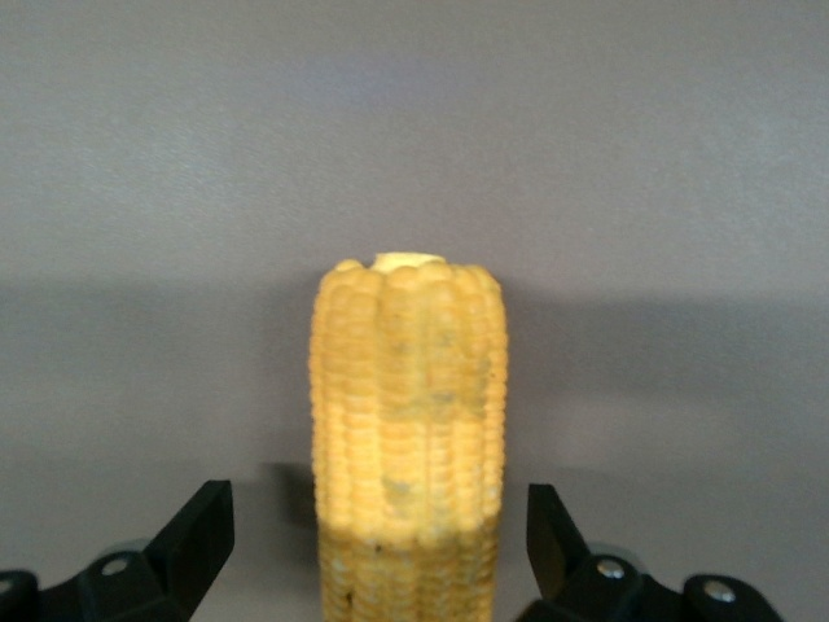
> For the gripper to line up with the corn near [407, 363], what vertical move in the end effector's frame is needed (meters)? A rough figure will do.
up: 0.05
